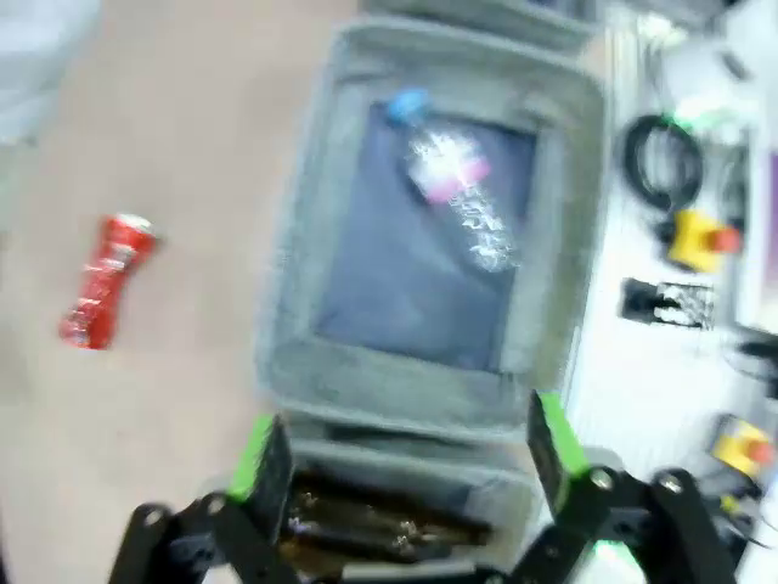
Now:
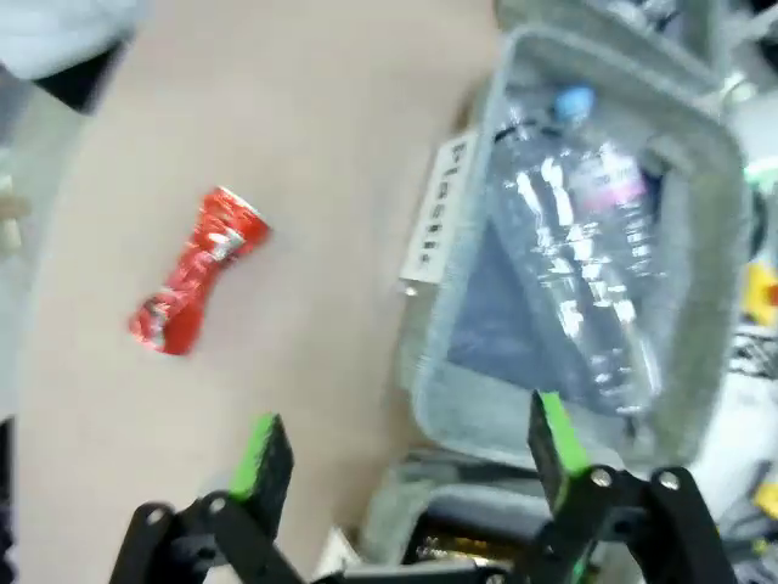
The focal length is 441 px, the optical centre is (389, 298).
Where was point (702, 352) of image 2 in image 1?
[569, 304]
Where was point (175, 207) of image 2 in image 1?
[92, 230]
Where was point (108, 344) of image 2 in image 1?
[55, 349]
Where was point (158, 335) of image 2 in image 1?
[83, 335]
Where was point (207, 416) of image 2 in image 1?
[132, 400]
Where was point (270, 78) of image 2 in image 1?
[155, 109]
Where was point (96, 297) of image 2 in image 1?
[42, 312]
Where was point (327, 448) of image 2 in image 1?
[228, 419]
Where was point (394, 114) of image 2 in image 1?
[258, 122]
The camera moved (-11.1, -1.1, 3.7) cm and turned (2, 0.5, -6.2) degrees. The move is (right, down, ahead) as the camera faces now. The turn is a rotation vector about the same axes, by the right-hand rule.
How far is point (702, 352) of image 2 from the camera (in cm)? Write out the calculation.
Match in image 1: (569, 304)
Lens distortion: too large to triangulate
Depth: about 28.2 cm
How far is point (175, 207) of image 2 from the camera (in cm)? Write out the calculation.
Match in image 1: (92, 230)
Lens distortion: too large to triangulate
Depth: about 31.5 cm
